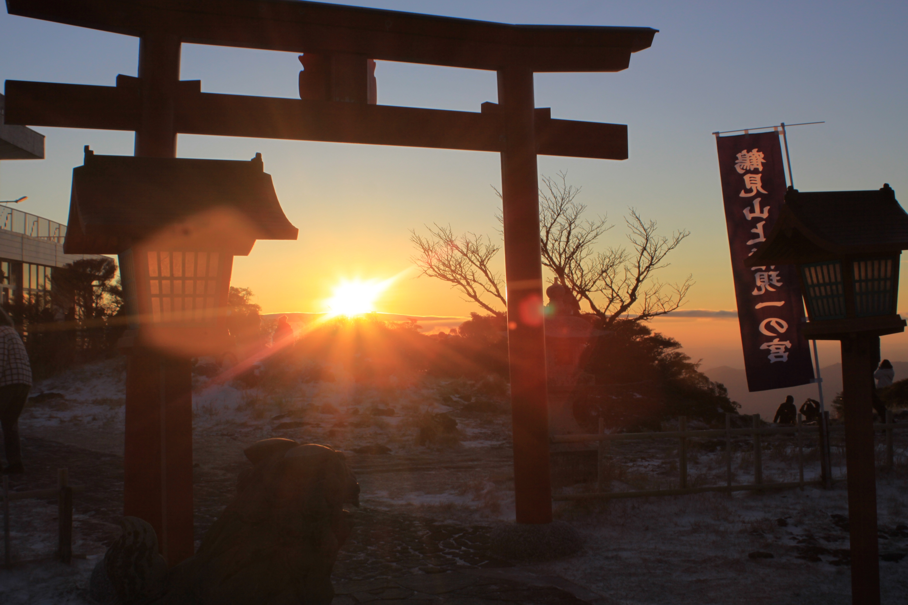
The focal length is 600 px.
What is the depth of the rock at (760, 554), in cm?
557.4
